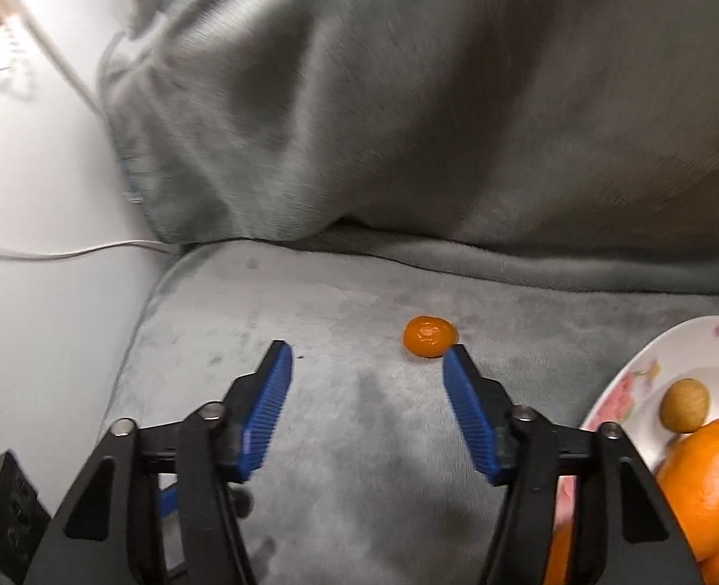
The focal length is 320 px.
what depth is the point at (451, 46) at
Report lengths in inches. 3.1 inches.
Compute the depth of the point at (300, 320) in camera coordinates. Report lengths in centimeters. 22.4 centimeters.
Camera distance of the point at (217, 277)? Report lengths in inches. 11.2 inches.
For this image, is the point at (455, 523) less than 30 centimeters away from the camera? Yes.
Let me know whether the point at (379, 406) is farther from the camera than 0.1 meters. Yes.
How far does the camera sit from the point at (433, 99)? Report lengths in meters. 0.101 meters.
